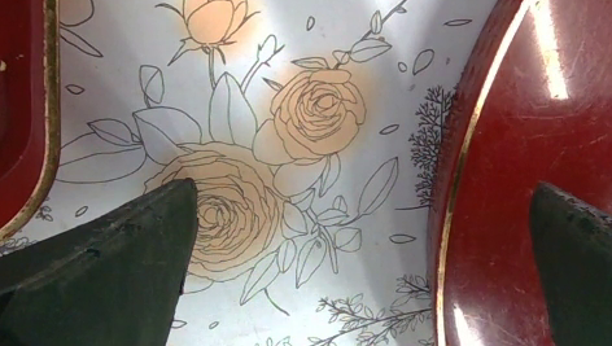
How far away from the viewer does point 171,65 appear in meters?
0.14

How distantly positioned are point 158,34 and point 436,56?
0.250 ft

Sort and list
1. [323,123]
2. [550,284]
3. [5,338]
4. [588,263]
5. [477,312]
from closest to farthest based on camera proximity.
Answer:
[5,338] → [588,263] → [550,284] → [323,123] → [477,312]

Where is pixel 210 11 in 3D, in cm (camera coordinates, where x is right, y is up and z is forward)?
(-2.4, 4.1, 14.0)

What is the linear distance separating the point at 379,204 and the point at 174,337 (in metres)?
0.07

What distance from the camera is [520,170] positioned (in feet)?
0.58

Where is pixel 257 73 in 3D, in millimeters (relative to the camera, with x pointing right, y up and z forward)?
(-13, 27, 149)

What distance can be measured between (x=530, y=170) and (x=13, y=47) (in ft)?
0.49

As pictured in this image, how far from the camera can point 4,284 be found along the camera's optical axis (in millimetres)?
83

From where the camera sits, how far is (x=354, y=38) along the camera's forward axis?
5.93 inches

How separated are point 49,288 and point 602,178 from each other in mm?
171

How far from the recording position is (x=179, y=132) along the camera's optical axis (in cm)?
15.1

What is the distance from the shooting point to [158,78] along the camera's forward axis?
0.474 ft

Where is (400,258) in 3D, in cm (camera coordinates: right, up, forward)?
(3.1, -2.7, 18.1)

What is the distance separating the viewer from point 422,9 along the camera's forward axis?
0.15 metres

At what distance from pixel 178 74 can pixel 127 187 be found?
0.03 metres

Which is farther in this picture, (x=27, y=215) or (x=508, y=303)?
(x=508, y=303)

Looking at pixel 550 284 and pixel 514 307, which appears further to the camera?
pixel 514 307

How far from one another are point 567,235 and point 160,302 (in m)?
0.09

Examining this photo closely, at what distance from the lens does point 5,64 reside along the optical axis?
0.443 ft

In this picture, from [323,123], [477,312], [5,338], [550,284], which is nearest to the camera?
[5,338]

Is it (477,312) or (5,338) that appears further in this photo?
(477,312)

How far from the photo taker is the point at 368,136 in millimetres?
162
